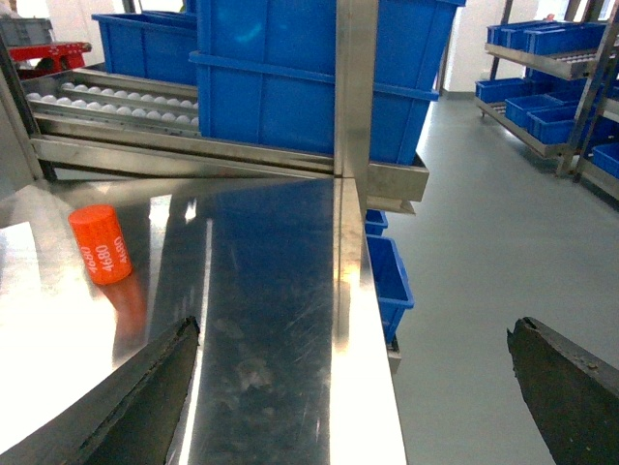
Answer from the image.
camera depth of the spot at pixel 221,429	297 mm
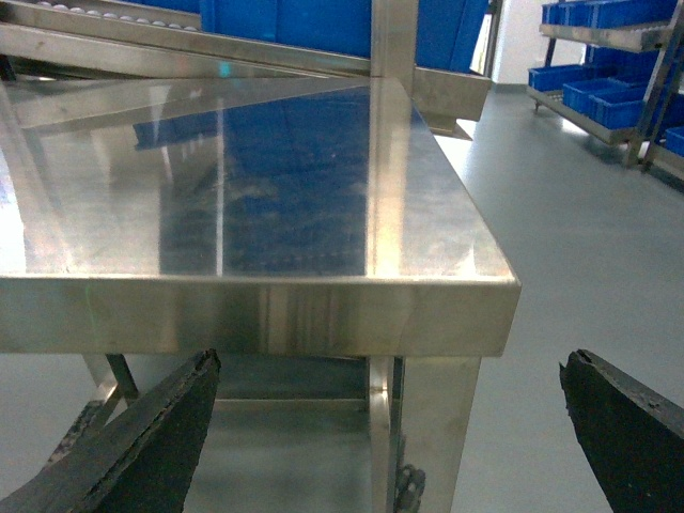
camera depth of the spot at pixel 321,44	708 mm
